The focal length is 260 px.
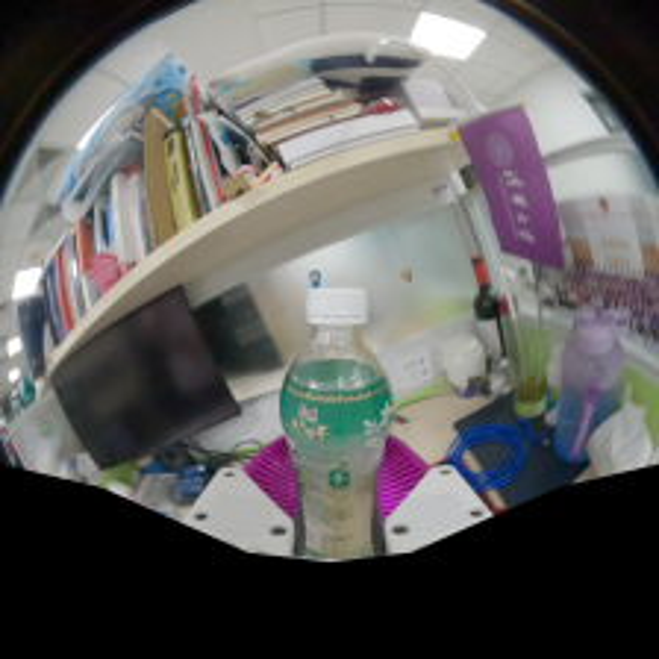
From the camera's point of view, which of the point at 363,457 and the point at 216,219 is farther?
the point at 216,219

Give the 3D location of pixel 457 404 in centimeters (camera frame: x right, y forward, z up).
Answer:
(27.9, 50.0, -16.7)

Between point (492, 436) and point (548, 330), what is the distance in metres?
0.214

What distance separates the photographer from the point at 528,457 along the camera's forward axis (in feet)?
0.885

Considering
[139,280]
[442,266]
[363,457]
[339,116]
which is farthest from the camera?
[442,266]

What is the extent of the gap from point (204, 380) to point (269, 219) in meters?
0.366

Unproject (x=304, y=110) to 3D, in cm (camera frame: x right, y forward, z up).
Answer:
(-3.6, 25.7, 30.3)

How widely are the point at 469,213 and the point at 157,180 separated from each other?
2.007 feet

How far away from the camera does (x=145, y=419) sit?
47.4 centimetres

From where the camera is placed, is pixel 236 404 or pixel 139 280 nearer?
pixel 139 280

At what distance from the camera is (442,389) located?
22.19 inches

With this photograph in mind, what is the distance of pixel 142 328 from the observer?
452mm

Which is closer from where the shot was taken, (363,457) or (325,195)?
(363,457)

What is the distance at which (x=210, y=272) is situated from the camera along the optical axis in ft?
1.698

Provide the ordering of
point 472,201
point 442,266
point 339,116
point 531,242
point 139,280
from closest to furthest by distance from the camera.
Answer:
1. point 531,242
2. point 339,116
3. point 139,280
4. point 472,201
5. point 442,266

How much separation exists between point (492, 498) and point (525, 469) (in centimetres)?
7.0

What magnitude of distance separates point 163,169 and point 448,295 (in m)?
0.639

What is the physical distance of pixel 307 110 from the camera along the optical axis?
0.257 meters

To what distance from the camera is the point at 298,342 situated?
57.8 cm

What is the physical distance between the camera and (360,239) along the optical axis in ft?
1.714

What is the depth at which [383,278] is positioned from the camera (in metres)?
0.544

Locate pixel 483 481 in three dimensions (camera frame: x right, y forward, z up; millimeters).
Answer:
(233, 284, -232)
